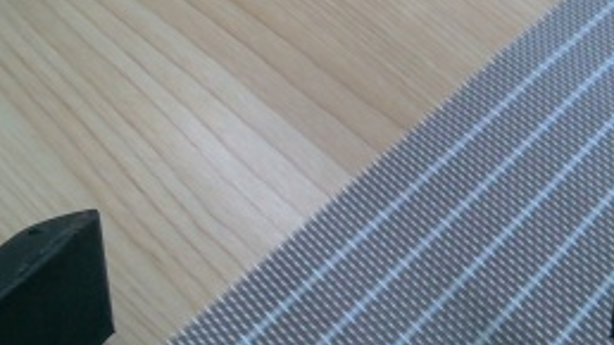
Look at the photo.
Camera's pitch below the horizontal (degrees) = 60 degrees
